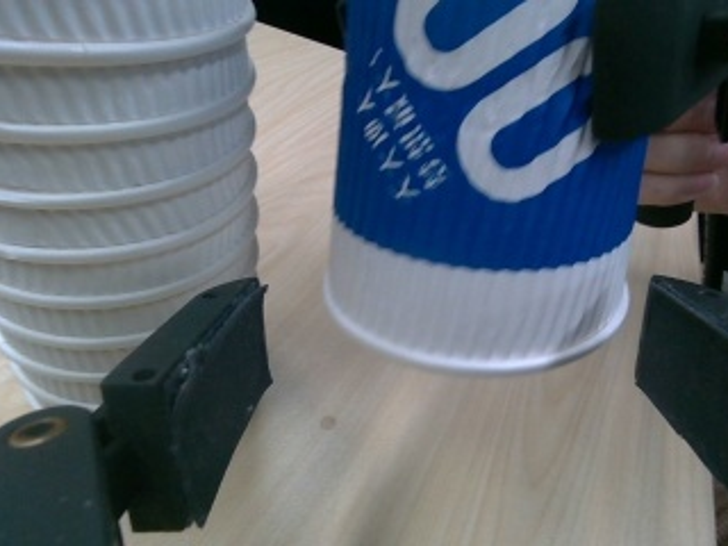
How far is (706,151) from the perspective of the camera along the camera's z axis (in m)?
0.150

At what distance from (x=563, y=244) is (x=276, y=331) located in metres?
0.163

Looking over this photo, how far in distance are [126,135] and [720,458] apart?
4.74 inches

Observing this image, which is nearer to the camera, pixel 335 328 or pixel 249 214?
pixel 249 214

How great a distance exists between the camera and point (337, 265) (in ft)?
0.350

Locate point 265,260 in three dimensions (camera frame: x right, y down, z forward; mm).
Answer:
(-51, -6, 264)

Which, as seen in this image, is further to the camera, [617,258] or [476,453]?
[476,453]

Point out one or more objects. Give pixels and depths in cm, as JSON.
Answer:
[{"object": "cup", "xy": [485, 171], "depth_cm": 8.2}]

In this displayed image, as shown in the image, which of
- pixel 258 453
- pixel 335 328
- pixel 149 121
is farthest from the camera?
pixel 335 328

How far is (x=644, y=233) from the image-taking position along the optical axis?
13.37 inches

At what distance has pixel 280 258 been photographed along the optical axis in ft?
0.873

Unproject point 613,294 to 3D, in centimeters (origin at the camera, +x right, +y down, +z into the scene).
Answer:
(4.5, 0.4, 8.6)

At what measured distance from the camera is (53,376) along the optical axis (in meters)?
0.144

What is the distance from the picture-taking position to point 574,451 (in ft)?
0.648

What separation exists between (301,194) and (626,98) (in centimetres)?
25.5

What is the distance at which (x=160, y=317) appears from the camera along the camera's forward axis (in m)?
0.135

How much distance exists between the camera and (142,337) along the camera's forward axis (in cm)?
13.6

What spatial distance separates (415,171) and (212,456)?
5.6 cm
